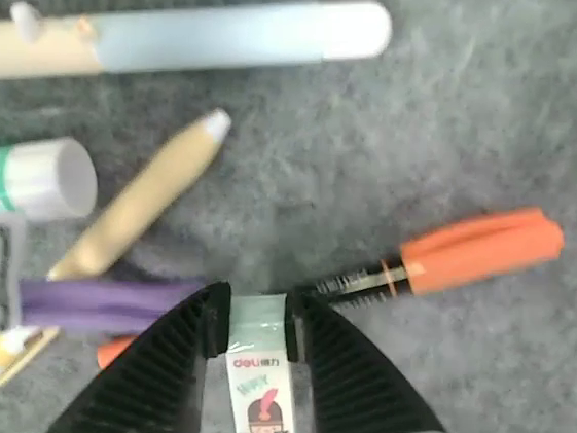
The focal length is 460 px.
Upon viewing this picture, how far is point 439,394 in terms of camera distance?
15.9 centimetres

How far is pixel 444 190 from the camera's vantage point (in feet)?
0.426

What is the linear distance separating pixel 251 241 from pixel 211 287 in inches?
0.70

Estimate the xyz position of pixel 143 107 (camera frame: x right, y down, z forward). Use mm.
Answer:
(-38, -28, 122)

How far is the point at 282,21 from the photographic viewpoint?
0.107m

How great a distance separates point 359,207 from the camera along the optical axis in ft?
0.435

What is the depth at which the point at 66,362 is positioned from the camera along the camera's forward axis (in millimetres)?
158

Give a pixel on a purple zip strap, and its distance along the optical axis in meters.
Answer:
[105, 303], 0.129 meters

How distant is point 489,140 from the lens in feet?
0.406

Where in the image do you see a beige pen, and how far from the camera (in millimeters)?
(146,200), 125 millimeters

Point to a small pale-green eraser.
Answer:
(259, 374)

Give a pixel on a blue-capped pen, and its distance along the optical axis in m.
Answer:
(208, 36), 0.108 m

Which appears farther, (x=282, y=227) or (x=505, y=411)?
(x=505, y=411)

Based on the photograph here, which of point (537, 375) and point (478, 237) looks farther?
point (537, 375)

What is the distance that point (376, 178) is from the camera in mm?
129

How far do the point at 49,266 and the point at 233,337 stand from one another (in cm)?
6.4

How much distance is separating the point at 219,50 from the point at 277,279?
0.068 m

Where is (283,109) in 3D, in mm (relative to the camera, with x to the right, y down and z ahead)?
(-1, -28, 122)

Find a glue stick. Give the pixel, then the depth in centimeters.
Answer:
[27,178], 11.2 centimeters

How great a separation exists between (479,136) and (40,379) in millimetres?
162

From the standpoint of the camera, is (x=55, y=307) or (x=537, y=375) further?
(x=537, y=375)

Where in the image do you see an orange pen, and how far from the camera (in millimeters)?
(464, 249), 128 millimeters

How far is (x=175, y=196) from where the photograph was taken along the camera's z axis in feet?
0.420
